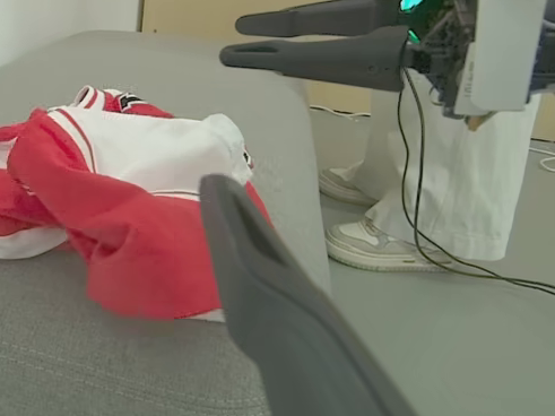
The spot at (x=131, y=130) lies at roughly 35 centimeters from the camera.
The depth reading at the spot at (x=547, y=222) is 153 centimeters.
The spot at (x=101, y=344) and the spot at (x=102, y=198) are 10 centimeters apart.
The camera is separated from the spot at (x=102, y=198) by 30 centimeters.
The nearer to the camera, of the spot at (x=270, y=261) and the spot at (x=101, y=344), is the spot at (x=270, y=261).
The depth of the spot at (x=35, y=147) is 31 centimeters.
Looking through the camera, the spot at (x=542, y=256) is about 136 centimeters away.
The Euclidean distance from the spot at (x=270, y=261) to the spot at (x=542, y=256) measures 137 centimeters.
